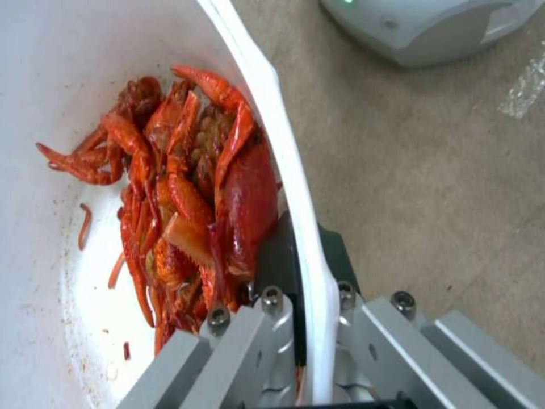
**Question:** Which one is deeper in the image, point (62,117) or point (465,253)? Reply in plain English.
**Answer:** Comparing point (62,117) and point (465,253), the more distant object is point (465,253).

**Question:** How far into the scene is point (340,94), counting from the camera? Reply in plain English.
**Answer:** Point (340,94) is at a depth of 68.2cm.

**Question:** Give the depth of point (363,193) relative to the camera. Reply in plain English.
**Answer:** Looking through the camera, point (363,193) is about 66.3cm away.

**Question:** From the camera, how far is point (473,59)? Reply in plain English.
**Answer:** The z-distance from the camera to point (473,59) is 57.1cm.

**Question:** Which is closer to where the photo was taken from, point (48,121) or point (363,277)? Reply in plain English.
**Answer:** Of point (48,121) and point (363,277), the shallower in depth is point (48,121).

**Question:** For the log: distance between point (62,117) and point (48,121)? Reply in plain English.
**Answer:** A straight line from point (62,117) to point (48,121) would be 0.8cm long.

